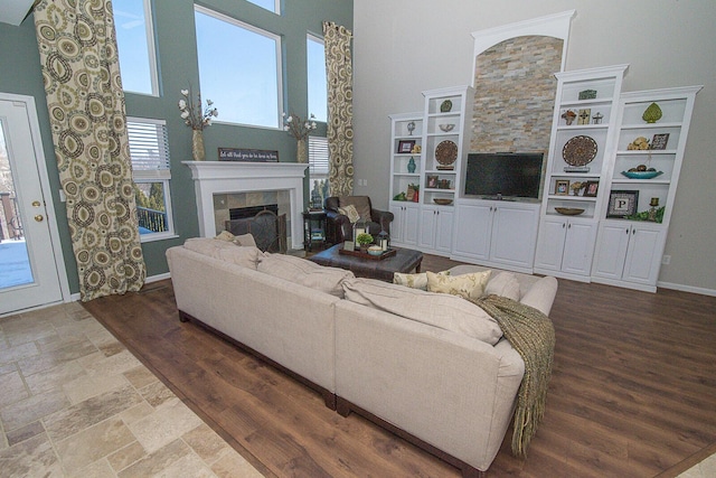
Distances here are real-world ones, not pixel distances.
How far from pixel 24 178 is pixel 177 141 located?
1470mm

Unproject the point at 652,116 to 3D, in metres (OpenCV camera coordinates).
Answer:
(3.36, -1.39, 3.73)

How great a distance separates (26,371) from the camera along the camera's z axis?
92.0 inches

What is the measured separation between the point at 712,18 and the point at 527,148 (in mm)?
2097

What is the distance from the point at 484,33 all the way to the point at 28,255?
6188 mm

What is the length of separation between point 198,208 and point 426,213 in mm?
3462

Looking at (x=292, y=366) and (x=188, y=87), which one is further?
(x=188, y=87)

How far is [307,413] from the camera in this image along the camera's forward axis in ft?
6.42

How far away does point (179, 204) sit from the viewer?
4.18 metres

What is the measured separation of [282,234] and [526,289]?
3.79m

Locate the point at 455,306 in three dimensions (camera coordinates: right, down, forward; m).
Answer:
(0.46, 0.31, 1.53)

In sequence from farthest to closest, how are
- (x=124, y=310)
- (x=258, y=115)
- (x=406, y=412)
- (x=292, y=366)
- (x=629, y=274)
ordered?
(x=258, y=115)
(x=629, y=274)
(x=124, y=310)
(x=292, y=366)
(x=406, y=412)

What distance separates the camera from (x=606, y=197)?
4051 mm

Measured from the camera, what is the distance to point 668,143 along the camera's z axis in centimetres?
383

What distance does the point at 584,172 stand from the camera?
13.7ft

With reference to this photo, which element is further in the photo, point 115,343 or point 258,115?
point 258,115

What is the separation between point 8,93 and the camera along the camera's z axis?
2.94 m

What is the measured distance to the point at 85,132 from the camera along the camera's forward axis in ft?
10.7

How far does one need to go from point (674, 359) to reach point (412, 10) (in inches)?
227

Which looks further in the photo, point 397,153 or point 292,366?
point 397,153

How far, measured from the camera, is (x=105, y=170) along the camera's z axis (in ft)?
11.2

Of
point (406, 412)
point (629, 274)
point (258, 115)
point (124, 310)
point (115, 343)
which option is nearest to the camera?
point (406, 412)

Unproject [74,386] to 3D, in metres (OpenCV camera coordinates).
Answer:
(-1.89, 0.98, 2.18)
